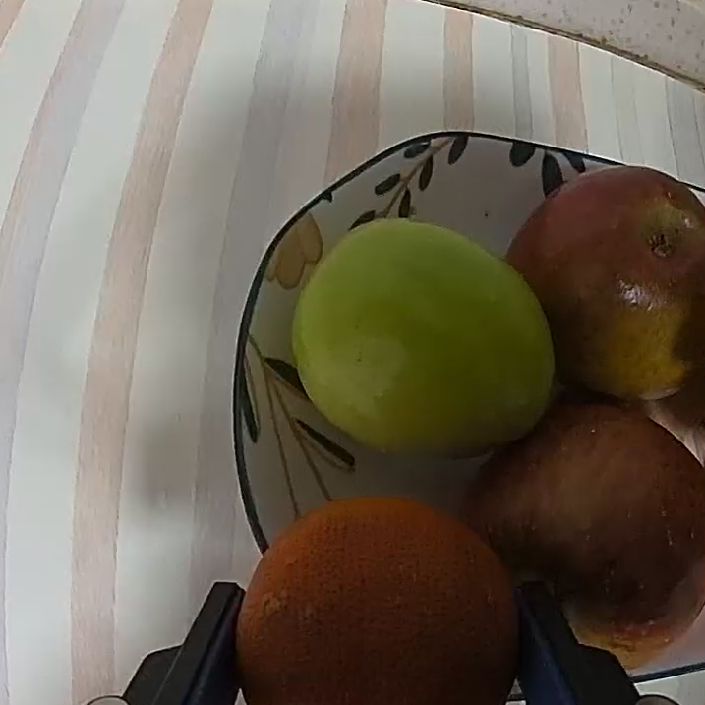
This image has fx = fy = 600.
Query: If this photo were mirrored left to right, would the part of the fruit plate at column 477, row 184 end up on the left half?
Result: Yes.
Query: Assuming x increases rightward, does the fruit plate at column 477, row 184 have a smaller x-coordinate than the image's centre pixel?
Result: No.
